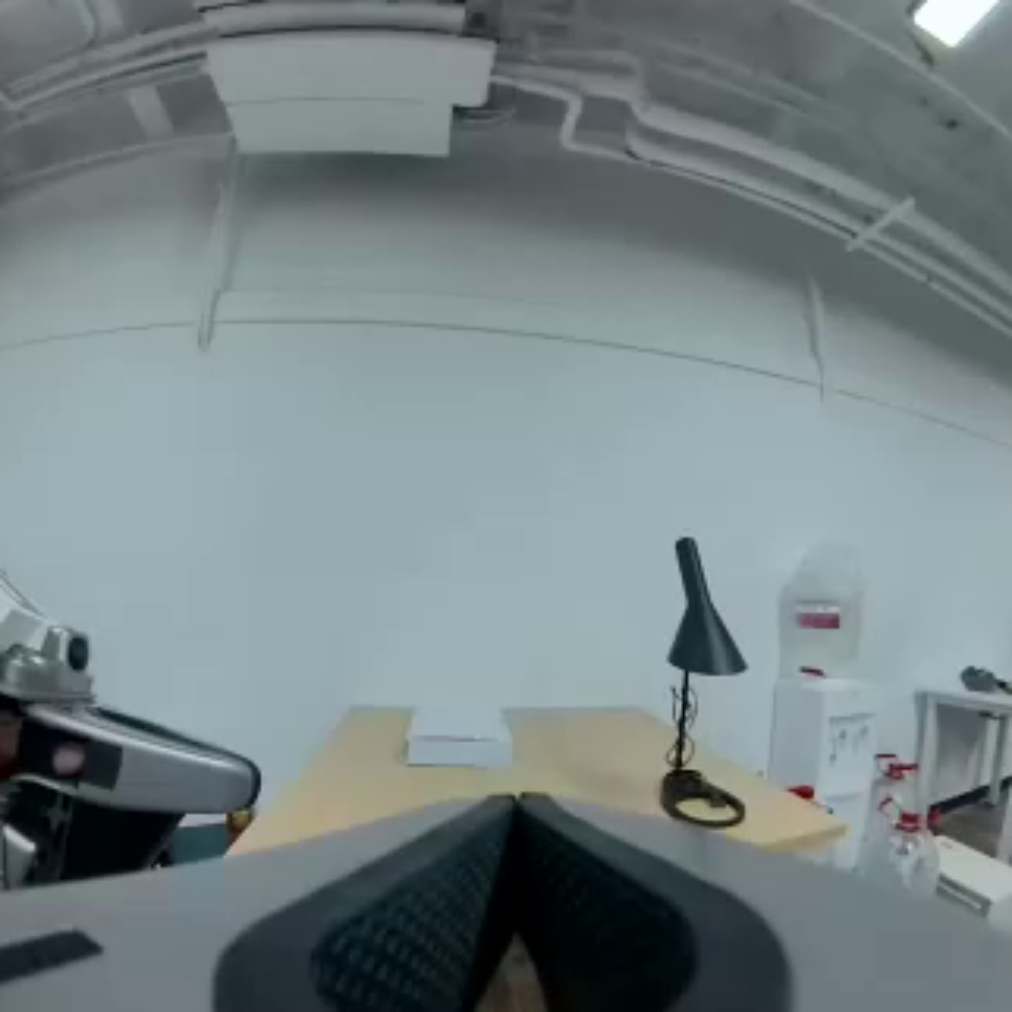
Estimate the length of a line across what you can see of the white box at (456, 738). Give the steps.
Real size ≈ 23.0 cm
Opposite edges: (410, 738), (510, 738)
Size in pixels = 510 − 410 = 100 px
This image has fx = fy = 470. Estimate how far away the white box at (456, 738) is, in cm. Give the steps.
Distance from the camera = focal length × real size / size in pixels = 470 × 23.0 / 100 = 108.1 cm
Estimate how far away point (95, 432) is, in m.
1.423
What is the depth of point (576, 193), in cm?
181.2
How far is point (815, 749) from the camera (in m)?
1.532
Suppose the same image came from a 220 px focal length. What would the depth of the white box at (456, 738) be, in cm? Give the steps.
Distance from the camera = focal length × real size / size in pixels = 220 × 23.0 / 100 = 50.6 cm
